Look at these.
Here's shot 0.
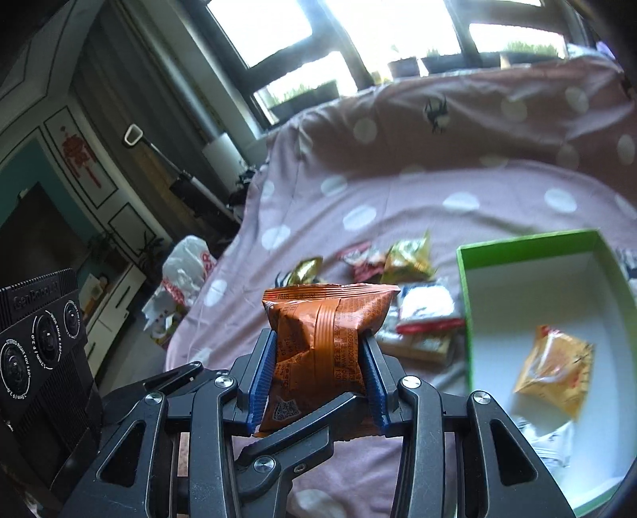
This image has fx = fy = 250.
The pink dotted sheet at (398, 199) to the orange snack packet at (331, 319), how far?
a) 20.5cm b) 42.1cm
b)
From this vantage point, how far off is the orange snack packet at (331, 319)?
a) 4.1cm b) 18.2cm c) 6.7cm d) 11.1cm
d)
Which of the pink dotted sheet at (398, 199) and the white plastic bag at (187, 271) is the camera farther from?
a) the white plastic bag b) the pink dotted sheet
a)
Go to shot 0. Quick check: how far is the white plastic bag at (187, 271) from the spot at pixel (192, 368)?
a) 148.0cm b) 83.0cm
b)
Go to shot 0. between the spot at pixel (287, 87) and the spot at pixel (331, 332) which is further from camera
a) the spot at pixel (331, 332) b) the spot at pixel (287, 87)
b)
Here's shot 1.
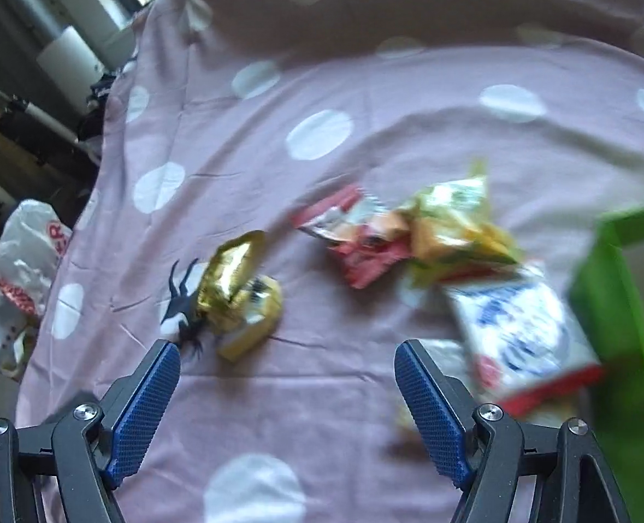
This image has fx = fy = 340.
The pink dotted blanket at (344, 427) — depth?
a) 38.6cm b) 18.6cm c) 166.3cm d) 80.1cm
b)
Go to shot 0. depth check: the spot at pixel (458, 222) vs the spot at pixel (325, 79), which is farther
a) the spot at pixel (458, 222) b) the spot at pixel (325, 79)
b)
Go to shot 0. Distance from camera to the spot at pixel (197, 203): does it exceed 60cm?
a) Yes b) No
a)
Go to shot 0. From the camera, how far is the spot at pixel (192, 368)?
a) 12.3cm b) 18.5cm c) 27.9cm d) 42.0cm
a)
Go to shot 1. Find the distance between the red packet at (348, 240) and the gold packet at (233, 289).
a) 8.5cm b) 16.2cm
a)
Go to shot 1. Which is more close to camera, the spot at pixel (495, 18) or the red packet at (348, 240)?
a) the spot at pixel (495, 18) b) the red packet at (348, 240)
b)
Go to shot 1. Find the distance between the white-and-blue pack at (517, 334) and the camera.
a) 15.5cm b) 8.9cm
a)
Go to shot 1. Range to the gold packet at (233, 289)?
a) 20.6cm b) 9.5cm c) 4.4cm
a)
